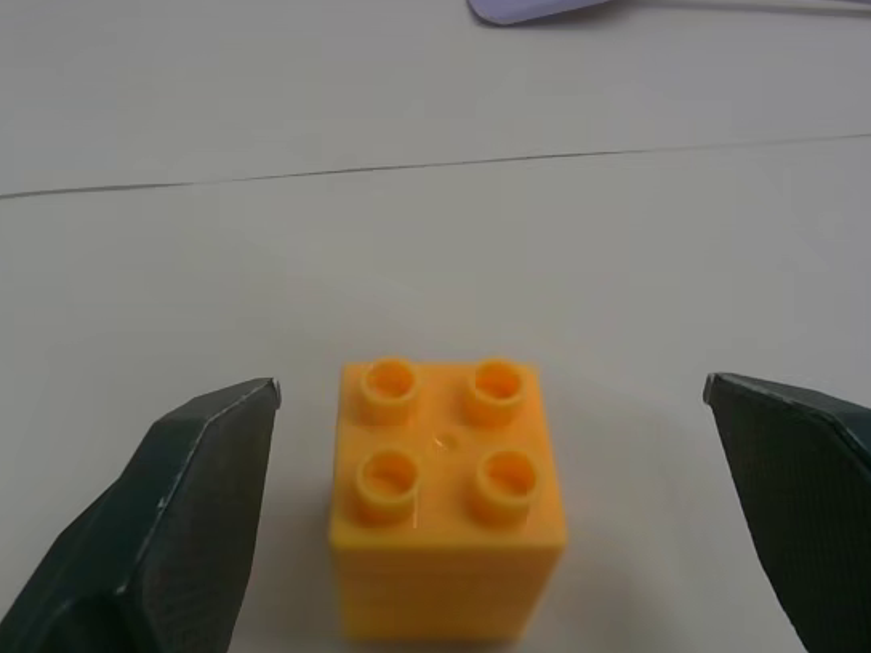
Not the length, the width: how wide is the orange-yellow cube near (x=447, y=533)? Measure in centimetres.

about 3.0 cm

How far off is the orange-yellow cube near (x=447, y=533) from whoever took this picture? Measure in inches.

about 3.2 in

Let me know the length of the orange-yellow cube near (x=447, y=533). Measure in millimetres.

about 44 mm

